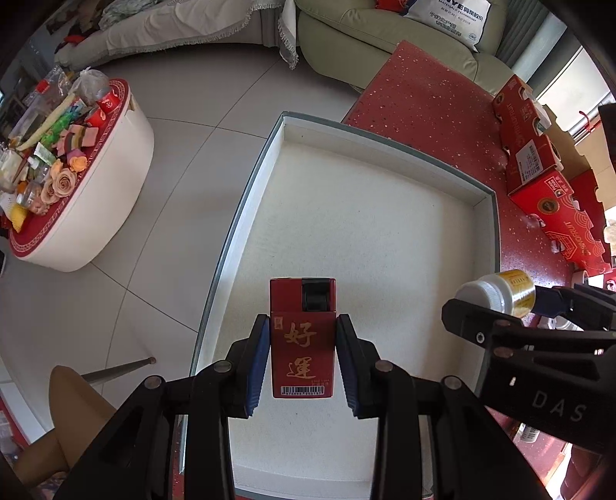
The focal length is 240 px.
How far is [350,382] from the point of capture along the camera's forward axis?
0.081 metres

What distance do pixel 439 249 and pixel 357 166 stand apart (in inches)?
3.99

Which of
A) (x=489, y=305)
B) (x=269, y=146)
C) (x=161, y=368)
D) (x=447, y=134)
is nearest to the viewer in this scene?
(x=489, y=305)

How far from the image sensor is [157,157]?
802 millimetres

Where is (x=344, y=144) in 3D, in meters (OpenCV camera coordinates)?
(0.036, -0.101, 0.181)

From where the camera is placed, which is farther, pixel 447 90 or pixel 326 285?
pixel 447 90

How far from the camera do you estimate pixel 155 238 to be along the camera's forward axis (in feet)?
2.413

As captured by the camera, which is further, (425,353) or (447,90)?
(447,90)

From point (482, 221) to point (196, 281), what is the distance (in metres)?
0.756

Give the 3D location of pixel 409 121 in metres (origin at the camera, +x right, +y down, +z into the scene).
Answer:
(0.124, -0.162, 0.216)

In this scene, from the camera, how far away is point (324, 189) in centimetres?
18.5

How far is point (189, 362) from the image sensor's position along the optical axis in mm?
674

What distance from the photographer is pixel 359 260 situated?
6.90 inches

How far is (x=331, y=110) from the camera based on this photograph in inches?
34.64

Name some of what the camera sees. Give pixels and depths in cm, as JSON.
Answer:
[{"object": "shallow white tray", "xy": [385, 239], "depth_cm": 18.0}]

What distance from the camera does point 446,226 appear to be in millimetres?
185

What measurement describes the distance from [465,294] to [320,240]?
0.109m
